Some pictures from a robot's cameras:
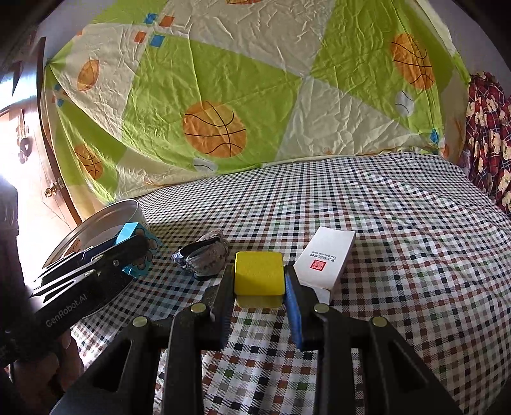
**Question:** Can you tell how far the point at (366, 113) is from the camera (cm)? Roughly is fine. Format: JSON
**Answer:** {"value_cm": 35}

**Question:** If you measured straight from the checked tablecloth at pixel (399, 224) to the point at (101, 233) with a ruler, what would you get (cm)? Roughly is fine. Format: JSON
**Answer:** {"value_cm": 57}

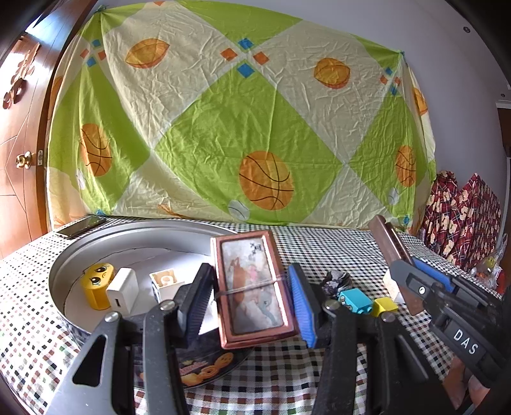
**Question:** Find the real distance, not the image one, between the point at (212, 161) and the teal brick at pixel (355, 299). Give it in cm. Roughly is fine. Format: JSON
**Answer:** {"value_cm": 43}

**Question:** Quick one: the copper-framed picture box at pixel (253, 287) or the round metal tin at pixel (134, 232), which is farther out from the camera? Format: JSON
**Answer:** {"value": "round metal tin"}

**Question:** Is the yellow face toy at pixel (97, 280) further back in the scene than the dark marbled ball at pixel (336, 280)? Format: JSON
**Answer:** {"value": false}

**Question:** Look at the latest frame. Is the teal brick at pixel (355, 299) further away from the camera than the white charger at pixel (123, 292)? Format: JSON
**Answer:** {"value": true}

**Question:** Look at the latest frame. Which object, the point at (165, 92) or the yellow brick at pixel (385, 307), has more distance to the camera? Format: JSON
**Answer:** {"value": "point at (165, 92)"}

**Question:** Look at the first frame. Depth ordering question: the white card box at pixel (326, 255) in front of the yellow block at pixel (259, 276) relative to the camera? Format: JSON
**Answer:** {"value": false}

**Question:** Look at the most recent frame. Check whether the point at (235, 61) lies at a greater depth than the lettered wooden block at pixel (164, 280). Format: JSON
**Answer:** {"value": true}

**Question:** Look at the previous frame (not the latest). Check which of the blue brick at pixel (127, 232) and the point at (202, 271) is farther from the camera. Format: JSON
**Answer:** {"value": "point at (202, 271)"}

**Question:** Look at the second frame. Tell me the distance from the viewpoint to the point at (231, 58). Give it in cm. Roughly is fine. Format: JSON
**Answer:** {"value_cm": 40}

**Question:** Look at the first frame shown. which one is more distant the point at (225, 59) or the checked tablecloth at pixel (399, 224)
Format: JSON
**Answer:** {"value": "point at (225, 59)"}

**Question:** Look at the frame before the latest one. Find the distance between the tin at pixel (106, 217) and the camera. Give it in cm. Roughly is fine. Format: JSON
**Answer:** {"value_cm": 36}

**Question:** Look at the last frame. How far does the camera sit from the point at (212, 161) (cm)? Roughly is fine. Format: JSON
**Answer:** {"value_cm": 48}

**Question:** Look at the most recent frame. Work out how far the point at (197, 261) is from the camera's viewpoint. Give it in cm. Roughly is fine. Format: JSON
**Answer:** {"value_cm": 31}

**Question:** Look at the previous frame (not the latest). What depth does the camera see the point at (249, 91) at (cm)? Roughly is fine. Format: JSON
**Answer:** {"value_cm": 37}

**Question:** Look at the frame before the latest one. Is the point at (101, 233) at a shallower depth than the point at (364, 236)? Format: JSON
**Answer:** {"value": false}

